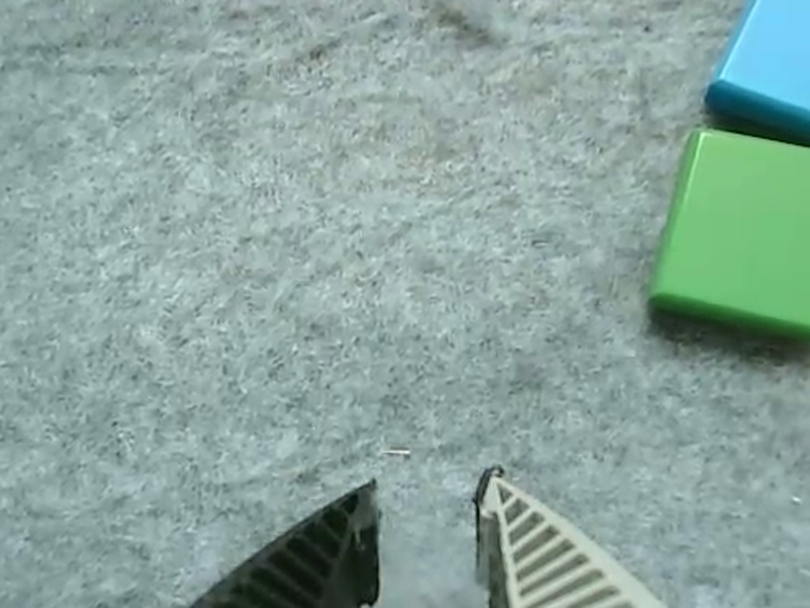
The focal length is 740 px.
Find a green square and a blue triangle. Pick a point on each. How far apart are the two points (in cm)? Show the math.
Green square: at (764, 238), depth ≈ 14.1 cm
Blue triangle: at (782, 78), depth ≈ 14.3 cm
Difference in the image plane ≈ 3.2 cm
Depth difference = 14.3 - 14.1 = 0.2 cm
Total distance = √(difference in the image plane² + depth difference²) = √(3.2² + 0.2²) = 3.2 cm
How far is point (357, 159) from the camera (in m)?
0.165
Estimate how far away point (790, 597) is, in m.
0.144
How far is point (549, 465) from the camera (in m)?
0.153
